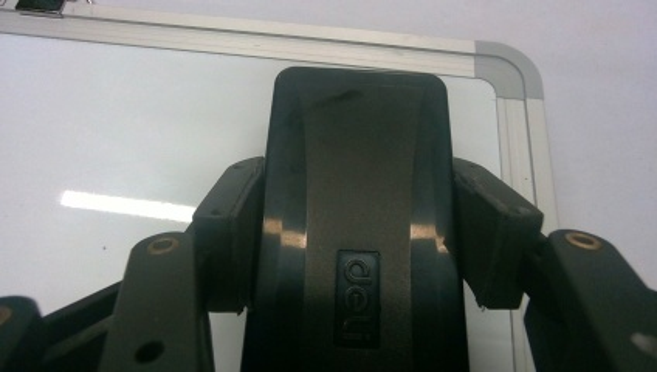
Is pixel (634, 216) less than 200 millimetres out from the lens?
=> Yes
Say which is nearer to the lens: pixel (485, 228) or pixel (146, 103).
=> Pixel (485, 228)
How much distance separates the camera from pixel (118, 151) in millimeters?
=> 123 millimetres
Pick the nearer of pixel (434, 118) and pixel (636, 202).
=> Pixel (434, 118)
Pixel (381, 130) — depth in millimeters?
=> 88 millimetres
